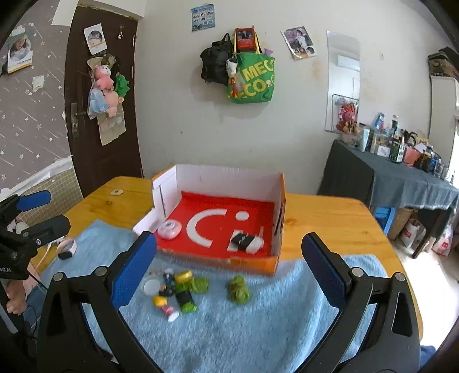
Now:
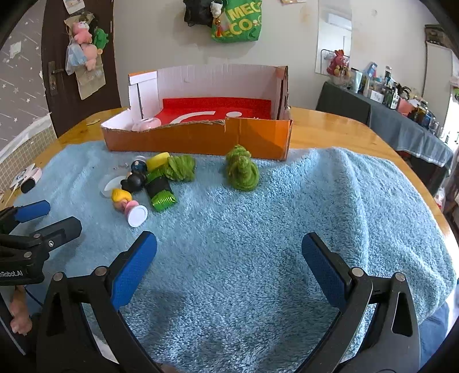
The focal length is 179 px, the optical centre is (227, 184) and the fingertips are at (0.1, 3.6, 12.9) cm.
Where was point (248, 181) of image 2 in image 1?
[242, 300]
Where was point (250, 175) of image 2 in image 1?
[244, 297]
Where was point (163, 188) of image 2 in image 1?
[188, 301]
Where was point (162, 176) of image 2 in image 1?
[187, 290]
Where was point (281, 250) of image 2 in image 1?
[255, 342]
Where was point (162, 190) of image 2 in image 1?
[188, 302]
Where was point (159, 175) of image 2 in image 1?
[185, 289]
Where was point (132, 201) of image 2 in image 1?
[169, 308]
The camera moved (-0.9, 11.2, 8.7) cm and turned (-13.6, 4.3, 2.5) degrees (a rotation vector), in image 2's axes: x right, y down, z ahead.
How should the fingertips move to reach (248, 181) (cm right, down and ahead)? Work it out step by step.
Same point in image 1: (242, 300)
Lens distortion: too large to triangulate
Depth ≈ 15.7 cm
Right of the camera = (x − centre x) × depth ÷ focal length = (248 − 227) × 15.7 ÷ 179 = 1.8 cm
Down from the camera = (y − centre y) × depth ÷ focal length = (181 − 184) × 15.7 ÷ 179 = -0.3 cm
Offset = (right, down, depth) − fingertips = (1.8, -0.3, 15.7) − (0.1, 3.6, 12.9) = (1.7, -3.9, 2.8) cm
Is that point where the fingertips would close? no
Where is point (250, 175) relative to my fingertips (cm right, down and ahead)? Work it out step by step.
Same point in image 1: (244, 297)
Lens distortion: too large to triangulate
Depth ≈ 15.7 cm
Right of the camera = (x − centre x) × depth ÷ focal length = (250 − 227) × 15.7 ÷ 179 = 2.0 cm
Down from the camera = (y − centre y) × depth ÷ focal length = (175 − 184) × 15.7 ÷ 179 = -0.8 cm
Offset = (right, down, depth) − fingertips = (2.0, -0.8, 15.7) − (0.1, 3.6, 12.9) = (1.9, -4.4, 2.8) cm
Is that point where the fingertips would close? no
